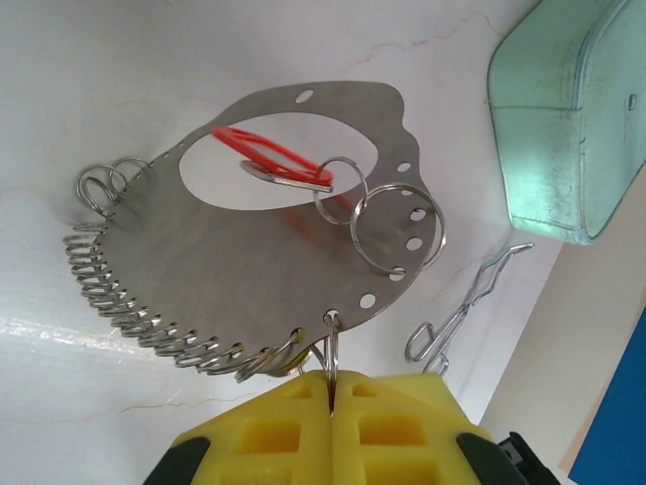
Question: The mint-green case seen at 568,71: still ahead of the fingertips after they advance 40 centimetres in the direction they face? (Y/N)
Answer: N.

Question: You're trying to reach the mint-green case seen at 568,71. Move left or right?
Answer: right

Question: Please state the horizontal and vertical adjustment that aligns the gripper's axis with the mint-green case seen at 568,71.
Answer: 20.5 centimetres to the right, 5.8 centimetres up.

